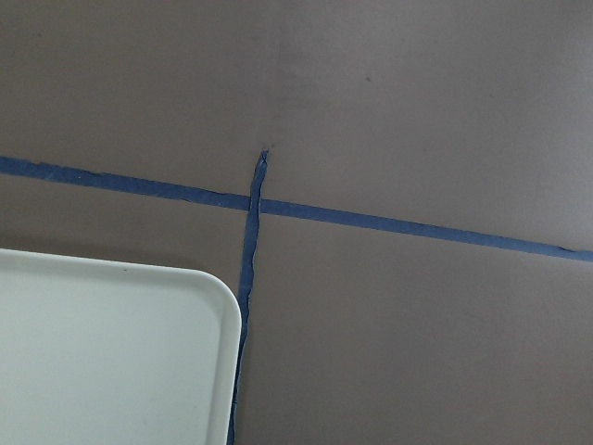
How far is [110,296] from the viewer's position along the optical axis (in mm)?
259

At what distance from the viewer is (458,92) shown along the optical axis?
36.3cm

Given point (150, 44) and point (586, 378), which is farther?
point (586, 378)

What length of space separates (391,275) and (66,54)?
10.43 inches

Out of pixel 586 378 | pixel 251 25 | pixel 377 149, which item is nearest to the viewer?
pixel 251 25

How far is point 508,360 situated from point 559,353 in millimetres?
60

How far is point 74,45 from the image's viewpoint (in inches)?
10.36

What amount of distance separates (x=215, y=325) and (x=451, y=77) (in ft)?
0.905

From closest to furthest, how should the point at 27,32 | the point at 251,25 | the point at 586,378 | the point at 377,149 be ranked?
the point at 27,32 < the point at 251,25 < the point at 377,149 < the point at 586,378

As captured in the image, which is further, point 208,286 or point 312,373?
point 312,373

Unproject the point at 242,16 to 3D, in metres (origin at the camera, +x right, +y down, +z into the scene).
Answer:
(-0.038, -0.146, 0.302)

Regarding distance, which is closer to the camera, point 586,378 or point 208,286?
point 208,286

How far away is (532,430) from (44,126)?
436mm

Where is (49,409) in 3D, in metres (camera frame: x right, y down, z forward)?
(-0.140, 0.105, 0.244)

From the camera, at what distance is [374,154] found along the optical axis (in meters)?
0.331

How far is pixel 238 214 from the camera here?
0.956ft

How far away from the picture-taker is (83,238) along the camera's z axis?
0.844ft

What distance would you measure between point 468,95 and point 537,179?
0.334ft

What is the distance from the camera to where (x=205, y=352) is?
0.902 ft

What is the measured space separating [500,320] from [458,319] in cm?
4.4

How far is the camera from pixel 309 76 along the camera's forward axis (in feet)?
1.039

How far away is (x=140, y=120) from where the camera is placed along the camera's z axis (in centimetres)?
27.3

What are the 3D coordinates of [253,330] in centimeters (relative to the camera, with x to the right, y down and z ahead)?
(-2.9, 7.1, 28.9)
